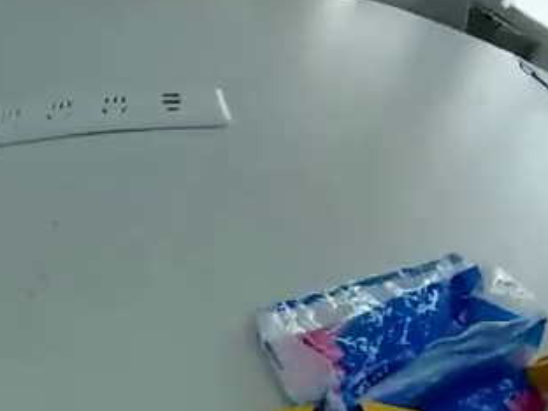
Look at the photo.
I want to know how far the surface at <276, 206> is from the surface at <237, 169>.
approx. 3.5 centimeters
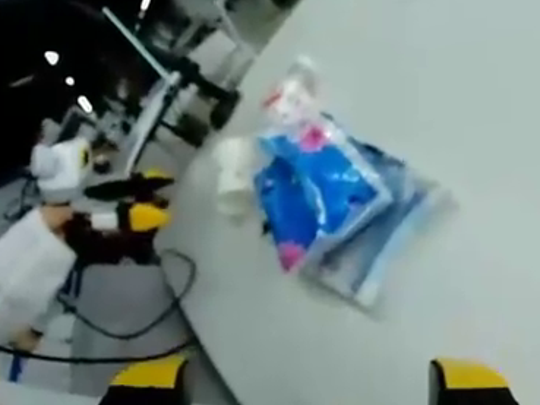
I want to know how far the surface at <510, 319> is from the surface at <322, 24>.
approx. 58.8 centimeters
